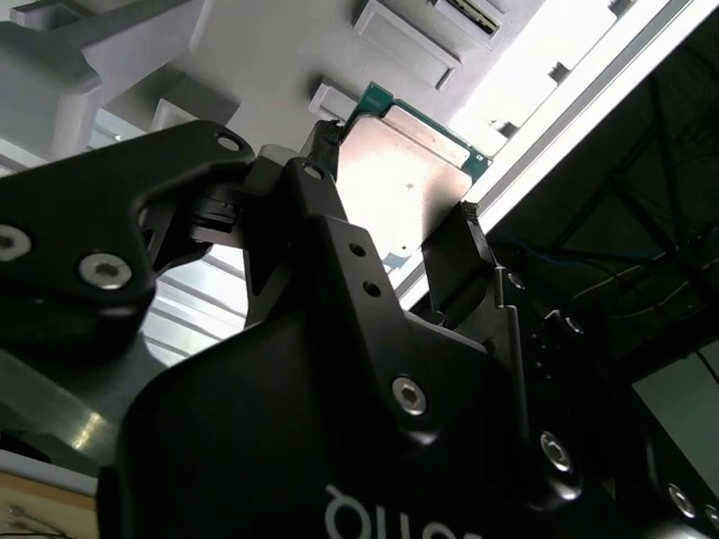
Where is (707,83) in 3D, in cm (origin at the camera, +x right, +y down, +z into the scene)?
(79.6, -41.9, 100.0)

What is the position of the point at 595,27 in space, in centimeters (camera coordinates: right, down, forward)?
(12.5, -12.6, 23.0)

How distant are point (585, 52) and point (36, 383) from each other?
0.912ft

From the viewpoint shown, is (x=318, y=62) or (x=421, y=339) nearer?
(x=421, y=339)

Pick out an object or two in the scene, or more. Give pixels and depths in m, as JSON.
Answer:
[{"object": "cpu", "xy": [408, 168], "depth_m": 0.143}]

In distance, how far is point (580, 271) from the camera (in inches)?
51.66

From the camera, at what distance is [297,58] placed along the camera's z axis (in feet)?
0.784

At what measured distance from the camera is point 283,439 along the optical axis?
0.202 ft

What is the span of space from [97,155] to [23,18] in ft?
0.598

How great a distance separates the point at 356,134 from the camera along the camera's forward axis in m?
0.135

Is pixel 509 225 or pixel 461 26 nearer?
pixel 461 26

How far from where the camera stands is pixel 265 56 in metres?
0.239

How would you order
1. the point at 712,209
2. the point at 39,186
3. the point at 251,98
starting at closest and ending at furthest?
the point at 39,186 → the point at 251,98 → the point at 712,209

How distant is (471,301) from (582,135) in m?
0.188

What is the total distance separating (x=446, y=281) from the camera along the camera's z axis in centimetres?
14.5

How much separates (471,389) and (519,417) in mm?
11

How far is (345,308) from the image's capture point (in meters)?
0.076

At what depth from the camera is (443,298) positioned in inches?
5.62
